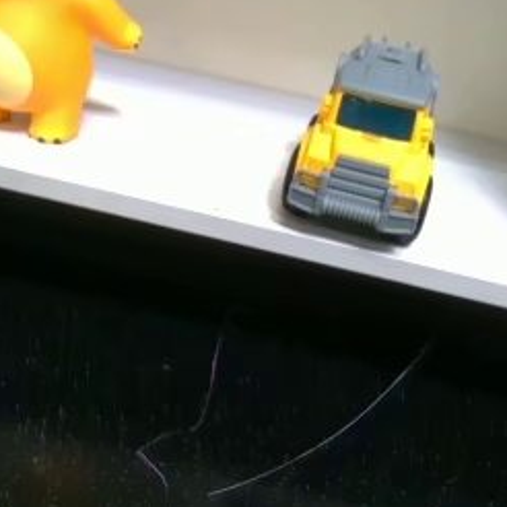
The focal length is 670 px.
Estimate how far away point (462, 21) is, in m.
0.409
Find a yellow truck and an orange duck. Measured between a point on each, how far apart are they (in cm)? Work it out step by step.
Yellow truck: at (369, 139), depth ≈ 27.7 cm
Orange duck: at (25, 36), depth ≈ 29.2 cm
Difference in the image plane ≈ 15.7 cm
Depth difference = 29.2 − 27.7 = 1.5 cm
Straight-line distance = √(difference in the image plane² + depth difference²) = √(15.7² + 1.5²) = 15.8 cm
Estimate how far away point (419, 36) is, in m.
0.419
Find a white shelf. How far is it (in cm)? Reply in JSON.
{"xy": [503, 252], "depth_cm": 31.6}
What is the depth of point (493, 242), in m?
0.324
